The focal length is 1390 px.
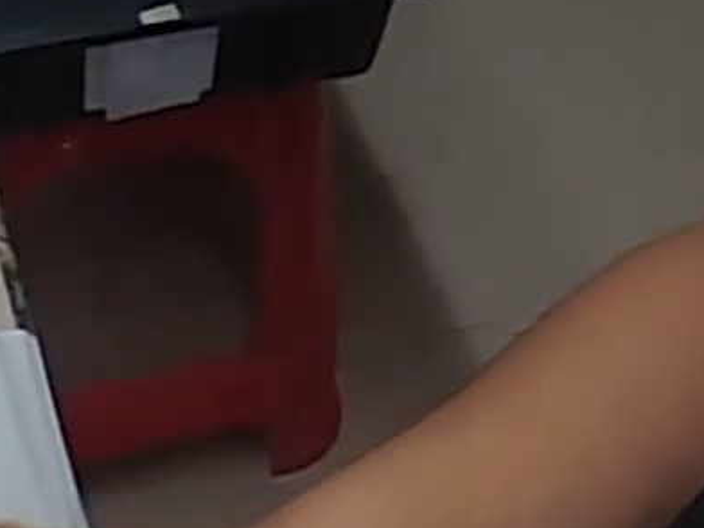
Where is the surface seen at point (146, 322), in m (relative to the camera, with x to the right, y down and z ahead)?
(-0.165, 0.048, 1.115)

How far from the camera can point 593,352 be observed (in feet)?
1.242

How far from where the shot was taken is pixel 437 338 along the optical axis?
128.8cm

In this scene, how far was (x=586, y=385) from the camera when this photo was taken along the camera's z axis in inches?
14.57

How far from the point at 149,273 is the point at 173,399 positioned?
0.140 meters

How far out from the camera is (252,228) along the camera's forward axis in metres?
1.111

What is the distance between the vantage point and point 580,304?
0.397 meters

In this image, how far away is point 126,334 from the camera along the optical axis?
3.656ft

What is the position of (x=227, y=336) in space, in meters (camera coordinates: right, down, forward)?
(-0.104, 0.061, 1.165)

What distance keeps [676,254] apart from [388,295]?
0.829 metres

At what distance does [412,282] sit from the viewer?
4.088 feet

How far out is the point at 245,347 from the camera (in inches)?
46.51

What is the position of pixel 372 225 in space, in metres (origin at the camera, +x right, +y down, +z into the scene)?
(0.015, -0.033, 1.190)

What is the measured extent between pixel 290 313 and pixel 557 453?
0.847 meters

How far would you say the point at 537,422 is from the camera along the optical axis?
360 millimetres
